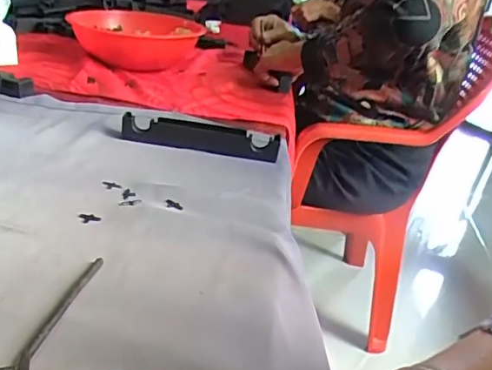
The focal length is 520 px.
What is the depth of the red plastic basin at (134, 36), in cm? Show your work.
Edge pixels: (65, 19), (206, 30)
True span ≈ 25.8 cm
Span in pixels = √((206 − 65)² + (30 − 19)²) = 141 px
Distance from the camera = focal length × true span / span in pixels = 520 × 25.8 / 141 = 95.1 cm
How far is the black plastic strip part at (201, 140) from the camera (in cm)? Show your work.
Edge pixels: (121, 124), (278, 149)
True span ≈ 19.6 cm
Span in pixels = √((278 − 121)² + (149 − 124)²) = 159 px
Distance from the camera = focal length × true span / span in pixels = 520 × 19.6 / 159 = 64.1 cm
